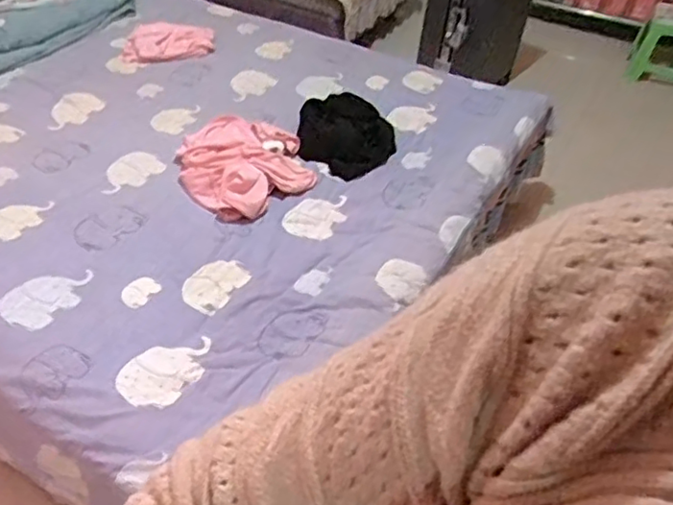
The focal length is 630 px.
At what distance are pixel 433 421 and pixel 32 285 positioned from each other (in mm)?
1330

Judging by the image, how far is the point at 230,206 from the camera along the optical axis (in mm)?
1616

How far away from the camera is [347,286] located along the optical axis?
4.709 feet

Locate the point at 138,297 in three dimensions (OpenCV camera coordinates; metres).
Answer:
(-0.435, 0.098, 1.362)

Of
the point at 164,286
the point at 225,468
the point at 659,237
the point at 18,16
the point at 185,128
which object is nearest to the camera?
the point at 659,237

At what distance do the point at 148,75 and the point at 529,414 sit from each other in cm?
214.2

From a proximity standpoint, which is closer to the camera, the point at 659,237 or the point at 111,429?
the point at 659,237

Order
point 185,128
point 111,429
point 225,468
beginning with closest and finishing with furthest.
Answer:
point 225,468
point 111,429
point 185,128

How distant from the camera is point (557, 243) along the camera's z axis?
217mm

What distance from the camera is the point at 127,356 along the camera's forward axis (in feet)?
4.077

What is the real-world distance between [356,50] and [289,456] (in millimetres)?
2258

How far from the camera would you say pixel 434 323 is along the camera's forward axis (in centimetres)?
23.8

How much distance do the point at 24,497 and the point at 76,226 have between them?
690mm

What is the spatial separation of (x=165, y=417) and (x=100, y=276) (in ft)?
1.447

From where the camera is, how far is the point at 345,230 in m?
1.583

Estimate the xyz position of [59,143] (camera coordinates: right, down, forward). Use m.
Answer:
(-0.814, -0.320, 1.801)

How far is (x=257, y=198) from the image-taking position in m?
1.623

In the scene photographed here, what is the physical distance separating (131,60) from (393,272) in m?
1.367

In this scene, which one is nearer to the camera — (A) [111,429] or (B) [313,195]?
(A) [111,429]

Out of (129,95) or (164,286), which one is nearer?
(164,286)

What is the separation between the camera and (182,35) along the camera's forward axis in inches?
87.71

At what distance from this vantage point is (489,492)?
204mm

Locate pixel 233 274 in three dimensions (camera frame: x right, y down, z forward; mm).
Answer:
(-235, 49, 1430)
